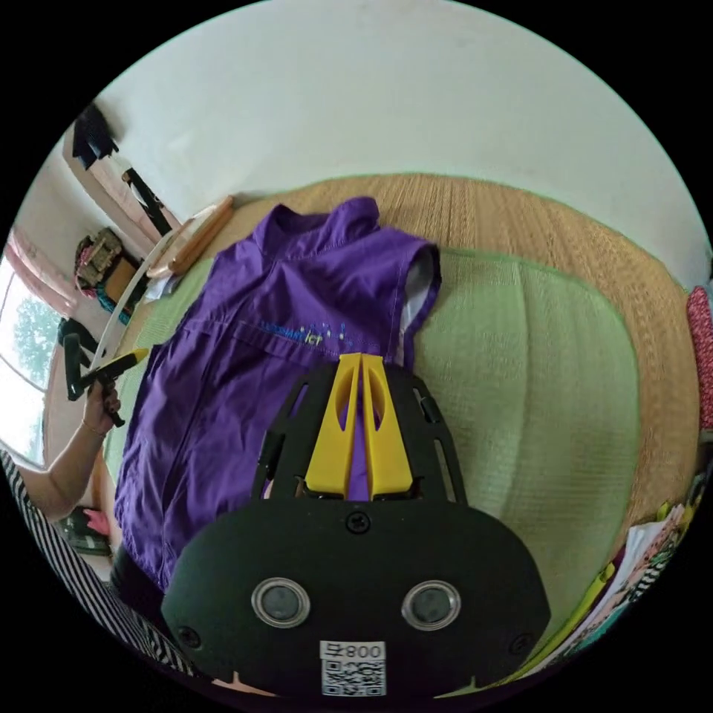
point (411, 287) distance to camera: 10 inches.
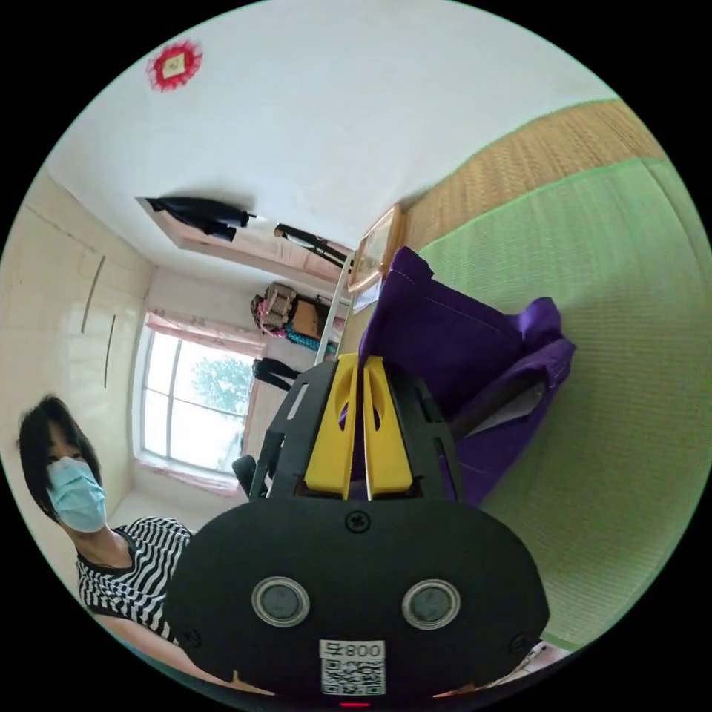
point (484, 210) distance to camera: 15 inches.
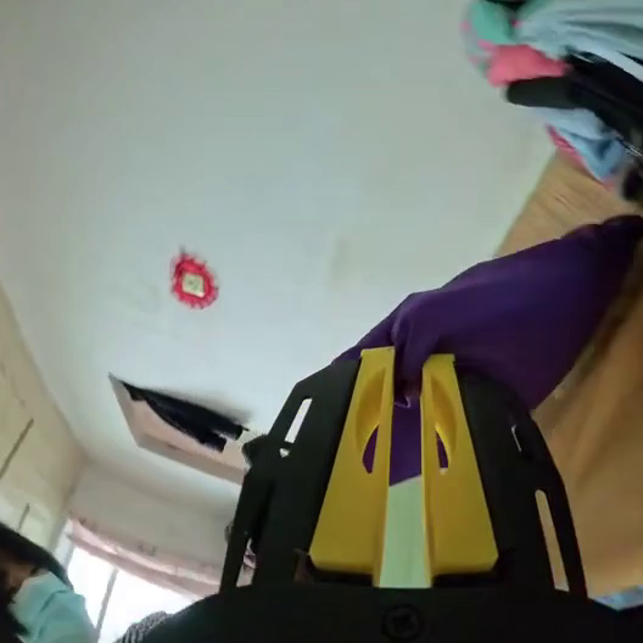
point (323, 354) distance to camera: 56 inches.
